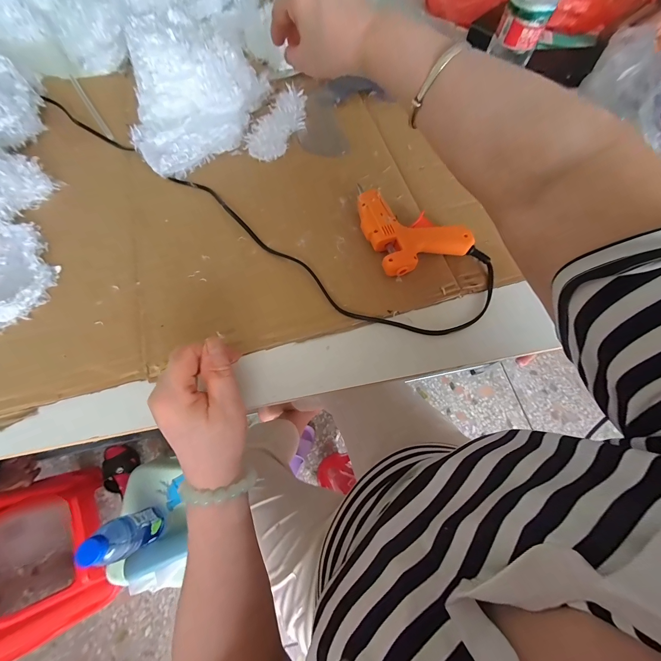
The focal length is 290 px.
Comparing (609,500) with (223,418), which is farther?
(223,418)

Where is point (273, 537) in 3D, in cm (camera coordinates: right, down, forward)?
(-8.5, 30.8, 43.4)

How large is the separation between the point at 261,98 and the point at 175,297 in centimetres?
34.4

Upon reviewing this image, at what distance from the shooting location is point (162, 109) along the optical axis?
393 millimetres

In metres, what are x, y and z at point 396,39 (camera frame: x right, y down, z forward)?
(0.052, -0.228, 0.228)

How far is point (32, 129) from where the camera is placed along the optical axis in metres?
0.391

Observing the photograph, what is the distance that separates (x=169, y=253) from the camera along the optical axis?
1.103 ft

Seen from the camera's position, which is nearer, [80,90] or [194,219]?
[194,219]

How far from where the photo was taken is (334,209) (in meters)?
0.373

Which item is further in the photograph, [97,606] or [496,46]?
[97,606]

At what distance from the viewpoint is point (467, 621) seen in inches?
6.93

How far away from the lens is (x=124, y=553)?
534 mm

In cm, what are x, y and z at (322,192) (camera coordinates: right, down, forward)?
(-1.1, -18.4, 38.8)

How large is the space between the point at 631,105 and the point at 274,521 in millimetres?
787

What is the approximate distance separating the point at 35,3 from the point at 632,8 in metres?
1.106

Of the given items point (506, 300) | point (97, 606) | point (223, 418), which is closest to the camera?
point (223, 418)

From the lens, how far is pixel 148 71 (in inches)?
14.44

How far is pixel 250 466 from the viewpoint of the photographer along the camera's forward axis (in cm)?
50.7

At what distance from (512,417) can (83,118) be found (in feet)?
4.373

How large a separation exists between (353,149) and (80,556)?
77.1 cm

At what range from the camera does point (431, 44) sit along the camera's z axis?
221mm

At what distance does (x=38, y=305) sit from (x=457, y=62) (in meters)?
0.444

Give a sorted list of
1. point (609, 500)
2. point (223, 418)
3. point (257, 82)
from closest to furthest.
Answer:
point (609, 500) → point (223, 418) → point (257, 82)
